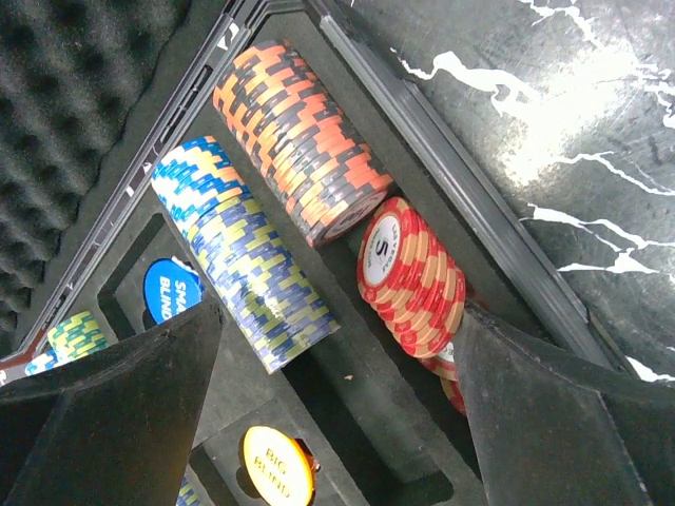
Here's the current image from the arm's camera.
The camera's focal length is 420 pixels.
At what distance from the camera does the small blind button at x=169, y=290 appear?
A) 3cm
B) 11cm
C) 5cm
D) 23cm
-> D
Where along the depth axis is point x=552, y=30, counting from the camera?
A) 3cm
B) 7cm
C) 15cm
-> C
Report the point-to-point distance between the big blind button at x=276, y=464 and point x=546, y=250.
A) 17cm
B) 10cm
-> A
